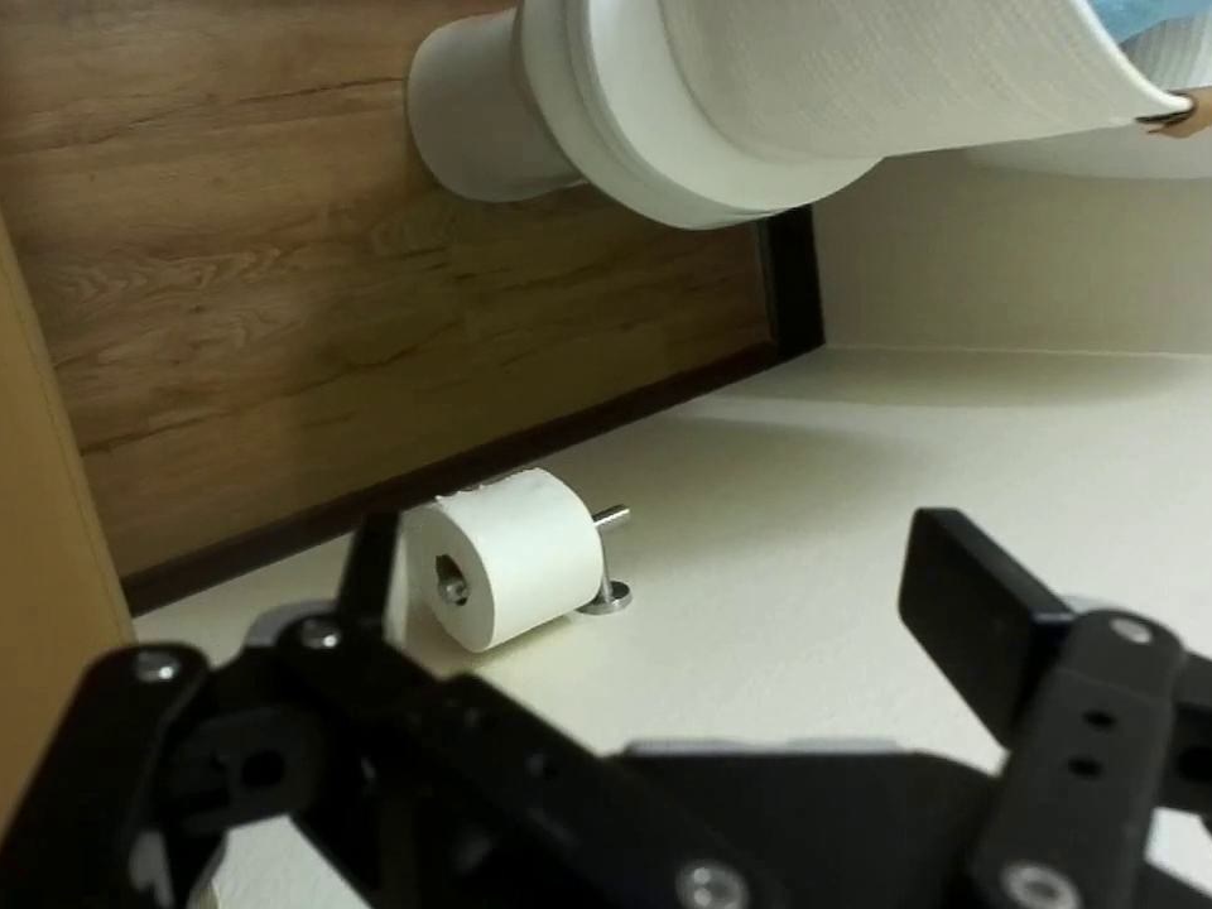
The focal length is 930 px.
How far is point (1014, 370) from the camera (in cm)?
122.2
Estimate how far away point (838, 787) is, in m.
0.091
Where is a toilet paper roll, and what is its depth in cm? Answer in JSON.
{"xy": [508, 534], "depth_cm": 68.5}
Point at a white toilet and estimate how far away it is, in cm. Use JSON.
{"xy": [726, 105], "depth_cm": 79.8}
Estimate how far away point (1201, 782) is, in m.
0.115
